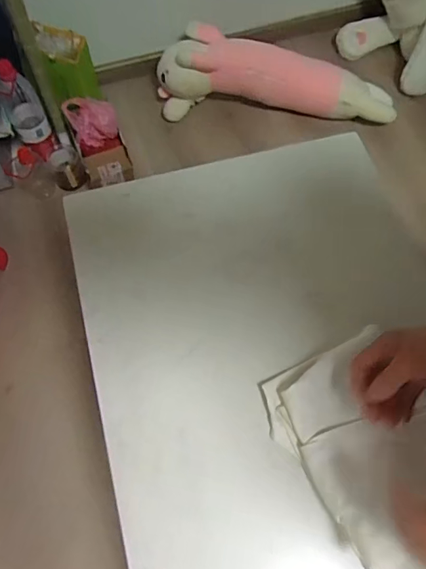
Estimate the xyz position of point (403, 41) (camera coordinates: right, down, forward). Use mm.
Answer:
(622, -794, 1461)

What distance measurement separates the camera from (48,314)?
1059 millimetres

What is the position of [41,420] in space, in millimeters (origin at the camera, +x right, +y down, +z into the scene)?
(-412, 327, 1033)

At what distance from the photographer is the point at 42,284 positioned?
3.427ft

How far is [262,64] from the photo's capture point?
1185 millimetres

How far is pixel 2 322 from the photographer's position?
1.01 meters

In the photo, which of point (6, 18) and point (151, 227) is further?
point (6, 18)

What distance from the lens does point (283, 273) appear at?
0.64 m

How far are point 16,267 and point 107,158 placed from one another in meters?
0.35

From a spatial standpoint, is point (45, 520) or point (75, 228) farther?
point (45, 520)

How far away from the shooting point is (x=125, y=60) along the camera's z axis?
1339 mm

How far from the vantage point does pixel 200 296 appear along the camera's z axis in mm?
626

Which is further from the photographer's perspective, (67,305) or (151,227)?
(67,305)

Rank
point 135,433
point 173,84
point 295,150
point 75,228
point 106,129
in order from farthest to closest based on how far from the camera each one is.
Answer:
point 173,84
point 106,129
point 295,150
point 75,228
point 135,433

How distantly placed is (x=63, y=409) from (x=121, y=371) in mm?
586

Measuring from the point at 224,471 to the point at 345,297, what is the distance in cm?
29.1

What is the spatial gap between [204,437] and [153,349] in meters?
0.13

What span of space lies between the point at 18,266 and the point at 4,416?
0.35 m

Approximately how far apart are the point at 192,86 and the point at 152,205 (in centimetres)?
70.3

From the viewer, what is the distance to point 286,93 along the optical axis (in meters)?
1.26

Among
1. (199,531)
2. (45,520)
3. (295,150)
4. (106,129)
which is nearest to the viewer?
(199,531)

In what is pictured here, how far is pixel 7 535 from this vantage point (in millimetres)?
894

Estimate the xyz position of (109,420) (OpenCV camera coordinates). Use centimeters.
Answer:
(-12.9, 16.9, 53.7)
